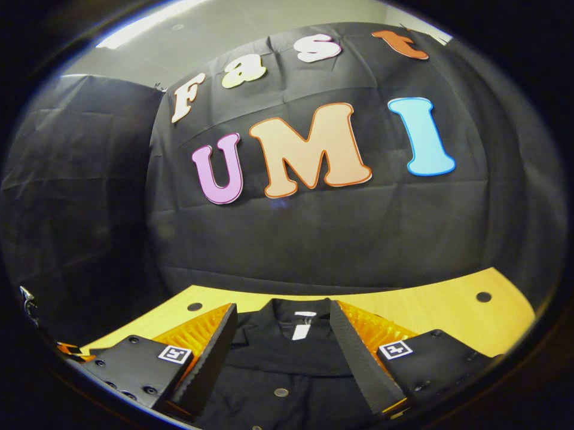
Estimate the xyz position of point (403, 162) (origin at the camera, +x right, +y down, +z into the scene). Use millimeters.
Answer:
(347, -188, 500)

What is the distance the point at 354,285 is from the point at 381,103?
69.6 centimetres

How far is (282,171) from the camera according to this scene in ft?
2.110

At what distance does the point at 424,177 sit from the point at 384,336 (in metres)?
0.574

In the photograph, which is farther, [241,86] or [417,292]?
[241,86]

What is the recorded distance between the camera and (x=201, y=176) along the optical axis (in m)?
0.783

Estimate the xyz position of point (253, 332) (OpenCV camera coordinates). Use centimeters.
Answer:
(-6.8, 27.9, 34.0)

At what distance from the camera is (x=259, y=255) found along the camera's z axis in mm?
708

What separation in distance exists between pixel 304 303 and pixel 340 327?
0.373 m

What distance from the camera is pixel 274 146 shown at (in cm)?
64.2

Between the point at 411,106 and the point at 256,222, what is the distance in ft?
2.373

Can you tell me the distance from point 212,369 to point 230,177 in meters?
0.732

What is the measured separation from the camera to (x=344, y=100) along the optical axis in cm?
53.8

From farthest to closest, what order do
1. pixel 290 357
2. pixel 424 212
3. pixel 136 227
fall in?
pixel 136 227
pixel 424 212
pixel 290 357

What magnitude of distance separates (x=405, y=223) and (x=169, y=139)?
3.754ft

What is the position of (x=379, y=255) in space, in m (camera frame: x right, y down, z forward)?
(0.290, 0.135, 0.552)

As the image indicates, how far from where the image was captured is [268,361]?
0.245 meters

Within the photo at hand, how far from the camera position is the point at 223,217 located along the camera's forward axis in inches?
29.62

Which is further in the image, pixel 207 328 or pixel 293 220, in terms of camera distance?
pixel 293 220

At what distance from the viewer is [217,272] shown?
79.9 centimetres

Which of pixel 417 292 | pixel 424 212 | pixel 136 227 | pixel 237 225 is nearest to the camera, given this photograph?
pixel 417 292

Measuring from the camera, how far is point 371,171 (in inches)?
21.33
